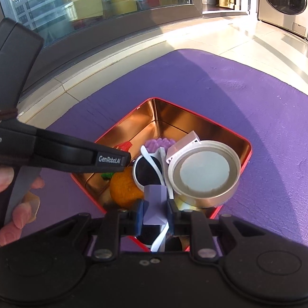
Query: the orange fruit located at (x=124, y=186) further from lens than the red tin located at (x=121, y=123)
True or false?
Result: False.
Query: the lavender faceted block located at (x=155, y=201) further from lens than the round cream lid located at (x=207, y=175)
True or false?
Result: False.
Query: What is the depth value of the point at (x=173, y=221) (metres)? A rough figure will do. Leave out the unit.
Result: 0.10
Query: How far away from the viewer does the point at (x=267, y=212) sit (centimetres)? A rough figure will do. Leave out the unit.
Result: 21
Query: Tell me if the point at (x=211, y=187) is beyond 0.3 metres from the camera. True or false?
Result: False.
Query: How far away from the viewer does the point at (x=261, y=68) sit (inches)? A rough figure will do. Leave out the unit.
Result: 19
